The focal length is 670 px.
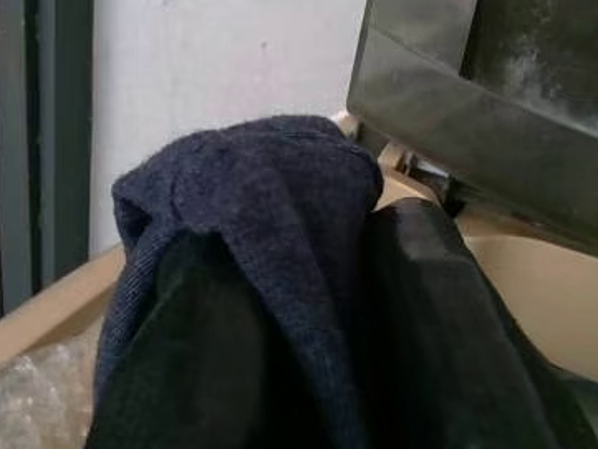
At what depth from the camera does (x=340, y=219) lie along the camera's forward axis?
0.077 meters

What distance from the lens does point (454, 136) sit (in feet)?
1.118

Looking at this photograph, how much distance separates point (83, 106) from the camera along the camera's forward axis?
68.0 cm

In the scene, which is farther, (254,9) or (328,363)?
(254,9)

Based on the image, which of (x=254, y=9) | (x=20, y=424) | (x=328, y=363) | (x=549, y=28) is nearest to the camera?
(x=328, y=363)

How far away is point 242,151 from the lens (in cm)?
7.7

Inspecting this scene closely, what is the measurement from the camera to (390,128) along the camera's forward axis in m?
0.353

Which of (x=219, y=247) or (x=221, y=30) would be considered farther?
(x=221, y=30)

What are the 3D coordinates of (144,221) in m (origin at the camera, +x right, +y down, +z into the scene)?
(-0.020, -0.001, 0.086)

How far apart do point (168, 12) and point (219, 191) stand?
22.90 inches

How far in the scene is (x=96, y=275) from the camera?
24.3 centimetres

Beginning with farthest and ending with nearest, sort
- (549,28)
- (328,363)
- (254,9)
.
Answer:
(254,9)
(549,28)
(328,363)

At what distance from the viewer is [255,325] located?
0.209 feet

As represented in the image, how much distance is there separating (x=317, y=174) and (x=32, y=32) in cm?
64.4

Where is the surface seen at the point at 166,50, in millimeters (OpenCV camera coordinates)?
(-126, -165, 621)

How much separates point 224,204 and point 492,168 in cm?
28.5

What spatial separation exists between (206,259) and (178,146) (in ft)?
0.066

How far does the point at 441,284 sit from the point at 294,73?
52.7 cm

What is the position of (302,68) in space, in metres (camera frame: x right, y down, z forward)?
(0.002, -0.134, 0.571)

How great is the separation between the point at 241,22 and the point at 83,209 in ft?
0.933

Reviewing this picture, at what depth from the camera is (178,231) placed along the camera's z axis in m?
0.076

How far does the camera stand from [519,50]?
12.73 inches

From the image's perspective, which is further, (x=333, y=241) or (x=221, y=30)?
(x=221, y=30)
